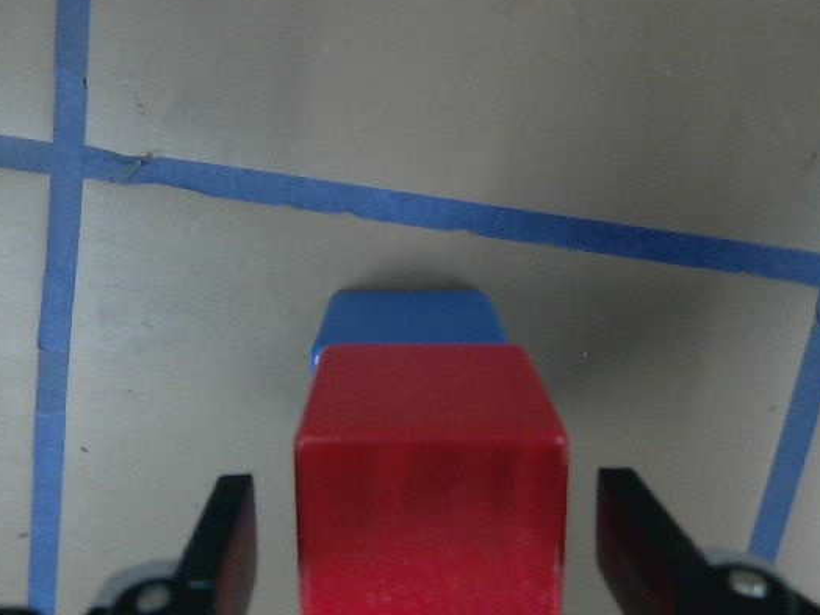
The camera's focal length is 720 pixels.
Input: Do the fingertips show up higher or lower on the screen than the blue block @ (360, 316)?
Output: lower
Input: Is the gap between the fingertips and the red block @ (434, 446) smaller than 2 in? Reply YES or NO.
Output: YES
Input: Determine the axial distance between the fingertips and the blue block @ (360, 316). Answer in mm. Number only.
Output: 46
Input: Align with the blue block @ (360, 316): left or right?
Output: left
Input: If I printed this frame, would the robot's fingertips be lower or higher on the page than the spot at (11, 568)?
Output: higher
